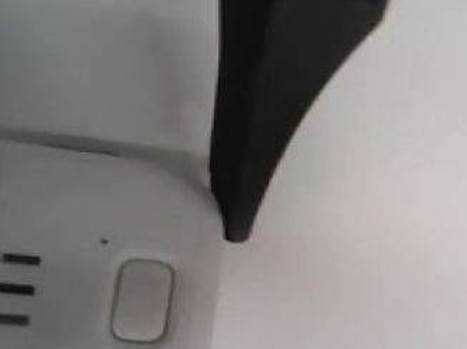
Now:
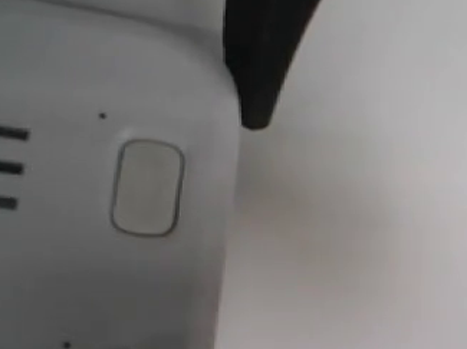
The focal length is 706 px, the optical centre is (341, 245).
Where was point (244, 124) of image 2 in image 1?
[228, 239]
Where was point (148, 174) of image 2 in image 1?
[143, 289]
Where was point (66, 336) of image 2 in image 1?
out of view
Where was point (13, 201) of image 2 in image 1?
[26, 318]
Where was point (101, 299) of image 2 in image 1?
out of view
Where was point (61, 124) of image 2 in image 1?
[67, 250]
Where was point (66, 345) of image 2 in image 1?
out of view
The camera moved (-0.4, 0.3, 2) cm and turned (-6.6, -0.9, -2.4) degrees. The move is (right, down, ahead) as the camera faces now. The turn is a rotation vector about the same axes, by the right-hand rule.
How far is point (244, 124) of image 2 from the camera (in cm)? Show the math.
Same point in image 1: (228, 239)
Lens distortion: small
Without the rotation = (228, 239) rotated by (6.6, 0.9, 2.4) degrees = (241, 153)
Parallax in y = 153 - 124 = 29 px
Pixels from centre = 153 - 245 = -92 px
Depth = (focal length * move down - pixels from centre * move ahead) / parallax = (706 * 0.3 - (-92) * 2) / 29 = (211.8 - (-184)) / 29 = 395.8 / 29 = 13.6 cm
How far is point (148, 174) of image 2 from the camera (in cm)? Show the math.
Same point in image 1: (143, 289)
Lens distortion: small
Without the rotation = (143, 289) rotated by (6.6, 0.9, 2.4) degrees = (155, 200)
Parallax in y = 200 - 174 = 26 px
Pixels from centre = 200 - 245 = -45 px
Depth = (focal length * move down - pixels from centre * move ahead) / parallax = (706 * 0.3 - (-45) * 2) / 26 = (211.8 - (-90)) / 26 = 301.8 / 26 = 11.6 cm
